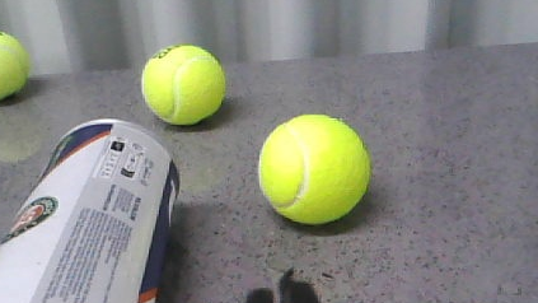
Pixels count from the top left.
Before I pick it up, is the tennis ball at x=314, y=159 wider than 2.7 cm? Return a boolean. true
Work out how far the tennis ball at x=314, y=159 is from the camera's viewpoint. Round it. 35 cm
